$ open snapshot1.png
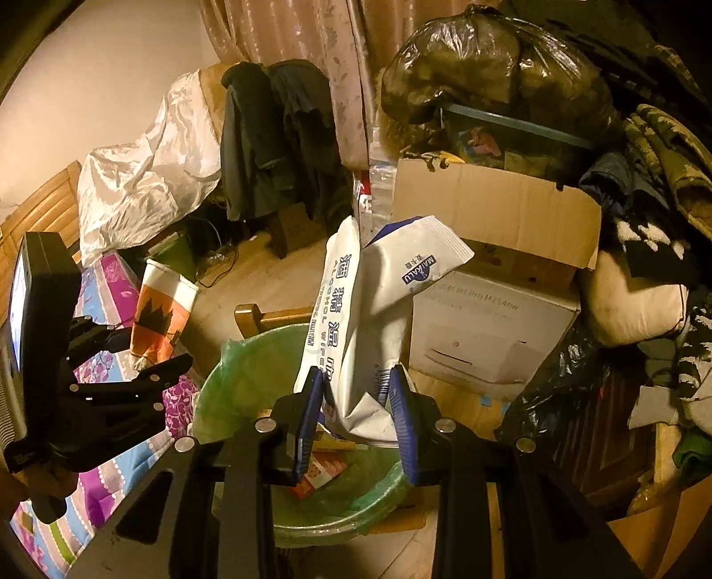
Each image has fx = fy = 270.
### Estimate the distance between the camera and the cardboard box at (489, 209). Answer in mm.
395

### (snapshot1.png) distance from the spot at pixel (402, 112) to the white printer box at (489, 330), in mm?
519

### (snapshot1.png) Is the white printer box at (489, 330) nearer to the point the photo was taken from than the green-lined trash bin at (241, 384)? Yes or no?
no

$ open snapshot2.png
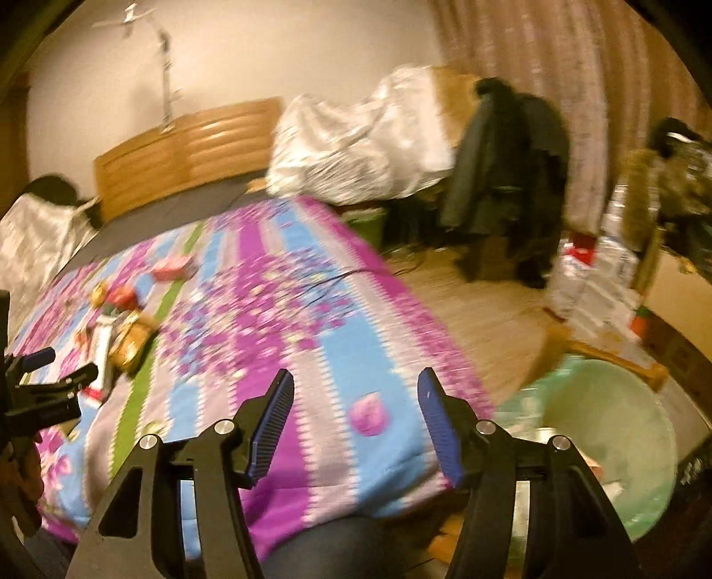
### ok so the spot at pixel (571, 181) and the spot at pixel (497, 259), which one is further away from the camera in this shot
spot at pixel (497, 259)

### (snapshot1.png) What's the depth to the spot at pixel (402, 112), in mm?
419

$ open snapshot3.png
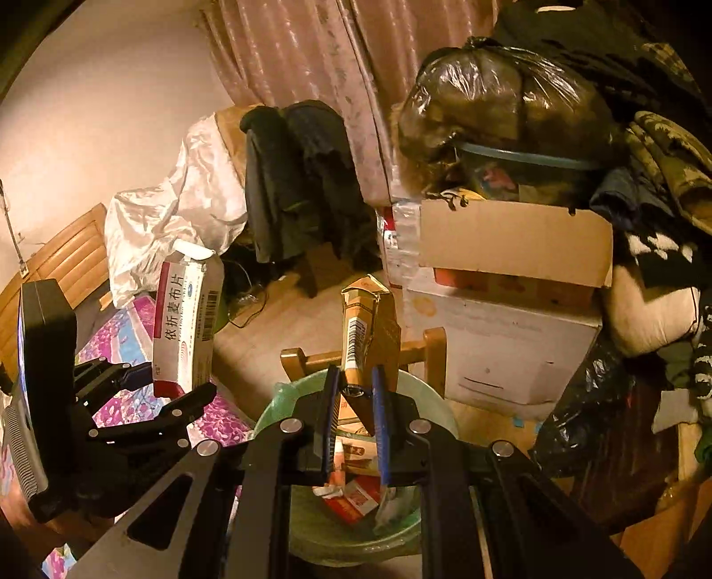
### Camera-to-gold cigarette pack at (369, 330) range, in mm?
141

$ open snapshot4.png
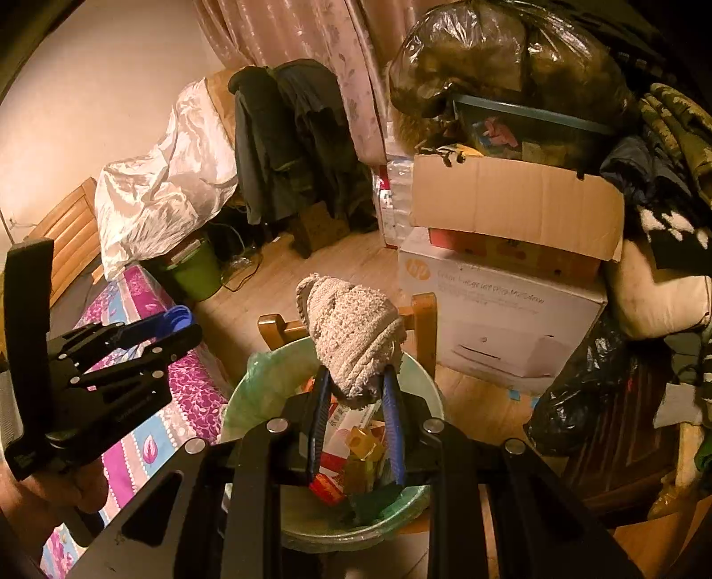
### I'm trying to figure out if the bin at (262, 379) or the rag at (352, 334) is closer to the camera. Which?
rag

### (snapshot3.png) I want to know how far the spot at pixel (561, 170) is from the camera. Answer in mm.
324

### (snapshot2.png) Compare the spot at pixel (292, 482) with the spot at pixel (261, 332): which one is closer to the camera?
spot at pixel (292, 482)

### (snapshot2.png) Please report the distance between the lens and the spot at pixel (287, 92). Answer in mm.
1470

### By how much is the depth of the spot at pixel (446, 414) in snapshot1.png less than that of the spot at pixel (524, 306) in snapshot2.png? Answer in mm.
451

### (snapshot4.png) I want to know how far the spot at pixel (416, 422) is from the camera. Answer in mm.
81

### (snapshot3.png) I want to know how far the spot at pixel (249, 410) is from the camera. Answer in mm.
998

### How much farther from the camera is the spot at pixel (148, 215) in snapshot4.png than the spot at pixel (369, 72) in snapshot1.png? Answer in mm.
216

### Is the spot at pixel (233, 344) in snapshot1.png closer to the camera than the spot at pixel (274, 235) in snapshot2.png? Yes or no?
yes

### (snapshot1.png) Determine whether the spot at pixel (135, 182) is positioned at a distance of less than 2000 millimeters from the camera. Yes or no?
yes

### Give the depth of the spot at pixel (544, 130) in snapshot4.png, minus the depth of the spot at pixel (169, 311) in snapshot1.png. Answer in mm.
101

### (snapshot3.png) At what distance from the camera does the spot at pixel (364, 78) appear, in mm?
853

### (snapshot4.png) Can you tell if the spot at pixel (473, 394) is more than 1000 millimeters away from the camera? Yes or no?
no

